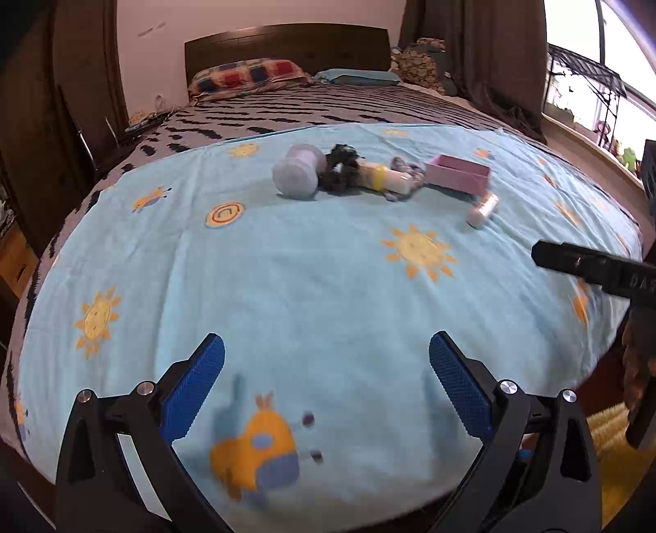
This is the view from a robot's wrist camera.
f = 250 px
Q: For the surface at [496, 125] and the surface at [404, 386], whose distance to the camera is larger?
A: the surface at [496, 125]
Q: Which is at less depth: the surface at [289, 108] or the surface at [372, 389]?
A: the surface at [372, 389]
Q: Give me the depth of the surface at [371, 245].
A: 0.203 metres
Q: Which of these is closer to the viewer: the surface at [484, 381] or the surface at [210, 296]?
A: the surface at [484, 381]
Q: Please determine how far apart the surface at [372, 389] and the surface at [404, 386] are.
A: 0.018 metres
